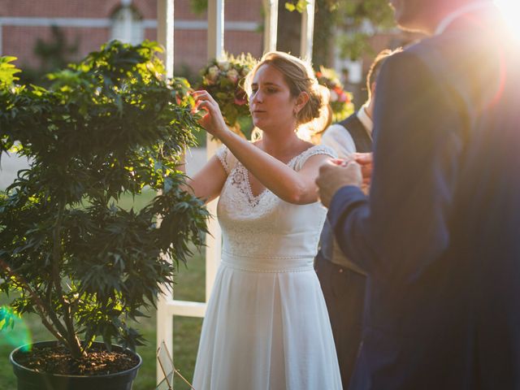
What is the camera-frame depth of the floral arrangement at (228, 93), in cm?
304.3
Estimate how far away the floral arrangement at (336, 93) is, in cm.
441.0
